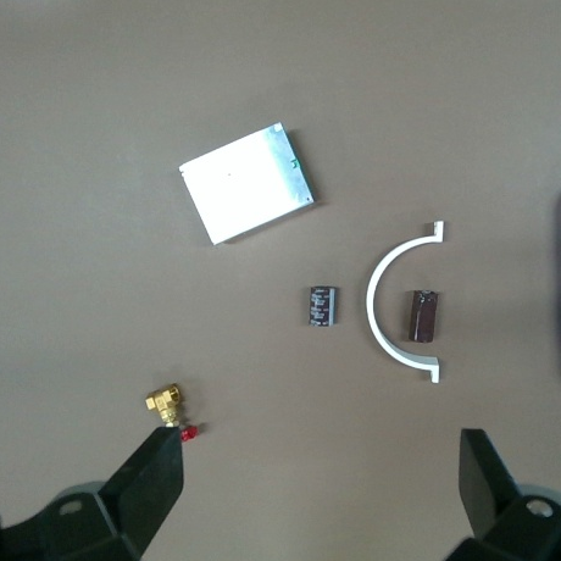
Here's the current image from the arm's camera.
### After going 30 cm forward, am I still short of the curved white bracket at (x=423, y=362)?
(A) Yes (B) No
A

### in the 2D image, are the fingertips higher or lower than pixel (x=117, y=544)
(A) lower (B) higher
B

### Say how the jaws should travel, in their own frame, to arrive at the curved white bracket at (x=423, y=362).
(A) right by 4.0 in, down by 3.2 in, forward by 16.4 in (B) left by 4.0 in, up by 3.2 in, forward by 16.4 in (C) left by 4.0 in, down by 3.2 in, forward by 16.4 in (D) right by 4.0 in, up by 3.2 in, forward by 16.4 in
A

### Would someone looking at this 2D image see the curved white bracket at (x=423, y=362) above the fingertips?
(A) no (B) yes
B

